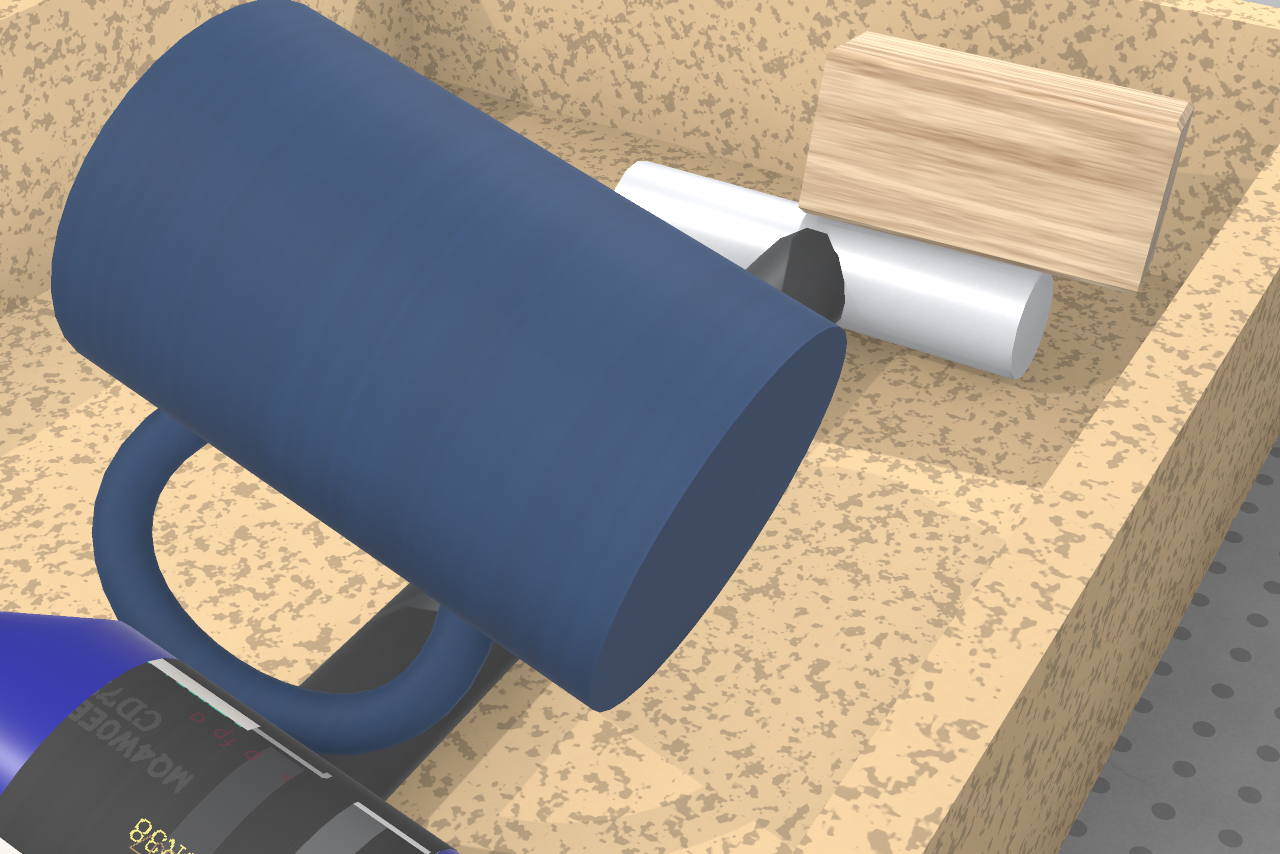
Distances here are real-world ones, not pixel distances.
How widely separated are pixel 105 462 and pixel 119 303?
13.0 centimetres

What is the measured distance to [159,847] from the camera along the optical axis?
0.764 ft

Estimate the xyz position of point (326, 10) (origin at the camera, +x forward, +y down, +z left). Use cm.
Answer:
(52.2, -12.1, 9.1)

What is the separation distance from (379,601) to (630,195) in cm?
14.2

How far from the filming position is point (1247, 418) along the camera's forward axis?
357 millimetres

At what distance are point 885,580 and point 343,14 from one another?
0.859 feet

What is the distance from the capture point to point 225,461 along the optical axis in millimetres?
400

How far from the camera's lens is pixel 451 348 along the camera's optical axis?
258 mm

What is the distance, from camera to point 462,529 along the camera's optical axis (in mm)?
261

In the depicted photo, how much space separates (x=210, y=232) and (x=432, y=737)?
0.098 m

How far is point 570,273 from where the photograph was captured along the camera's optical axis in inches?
10.28

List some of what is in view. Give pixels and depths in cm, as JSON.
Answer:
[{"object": "block", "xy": [994, 158], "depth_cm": 41.3}]

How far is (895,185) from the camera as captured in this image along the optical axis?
1.388 ft

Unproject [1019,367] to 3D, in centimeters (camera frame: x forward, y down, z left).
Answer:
(42.6, -1.4, -9.0)

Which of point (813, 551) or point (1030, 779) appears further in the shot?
point (813, 551)

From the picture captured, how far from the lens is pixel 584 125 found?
0.541 m

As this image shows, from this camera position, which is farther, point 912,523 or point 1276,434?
point 1276,434

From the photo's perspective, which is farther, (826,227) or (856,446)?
(826,227)
